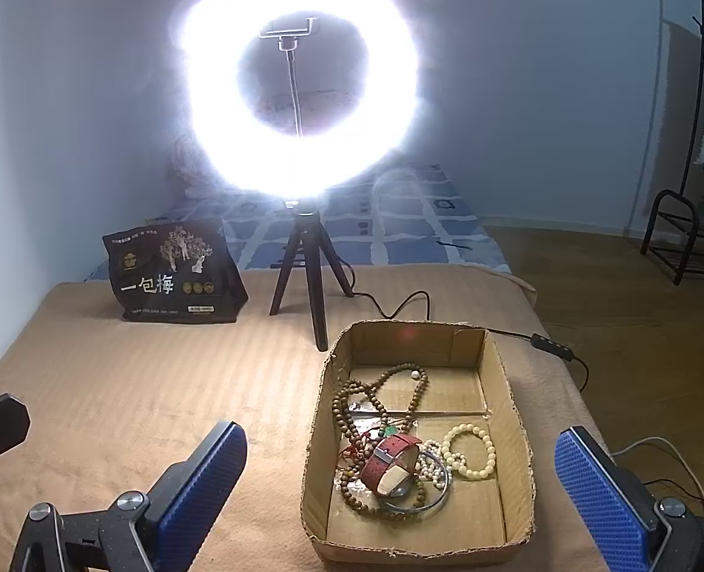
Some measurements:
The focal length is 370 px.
**Question:** Work out how far pixel (x=113, y=152) is from the camera's viewpoint. [cm] Leave out the unit.
**Answer:** 86

**Question:** Any idea how far pixel (x=474, y=303) is from pixel (x=452, y=374)? [cm] Leave out the unit.
**Answer:** 19

**Question:** Tell me the distance from the viewpoint to pixel (x=272, y=186). [cm] Leave out the unit.
**Answer:** 45

